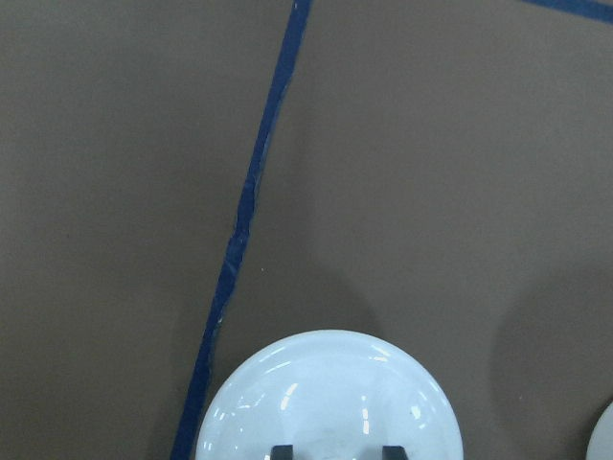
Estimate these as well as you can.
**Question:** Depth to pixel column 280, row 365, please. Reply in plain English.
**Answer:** The distance from the camera to pixel column 280, row 365 is 19.4 centimetres.

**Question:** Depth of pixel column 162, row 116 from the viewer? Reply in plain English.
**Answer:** The scene depth at pixel column 162, row 116 is 23.5 centimetres.

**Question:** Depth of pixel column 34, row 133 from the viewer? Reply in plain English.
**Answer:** Along the camera's viewing axis, pixel column 34, row 133 is 23.7 centimetres out.

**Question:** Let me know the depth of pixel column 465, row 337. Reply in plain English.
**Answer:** The distance between the lens and pixel column 465, row 337 is 22.7 centimetres.

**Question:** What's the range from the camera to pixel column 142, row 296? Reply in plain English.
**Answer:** Along the camera's viewing axis, pixel column 142, row 296 is 23.3 centimetres out.

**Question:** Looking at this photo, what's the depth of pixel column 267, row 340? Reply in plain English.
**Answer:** Along the camera's viewing axis, pixel column 267, row 340 is 22.9 centimetres out.

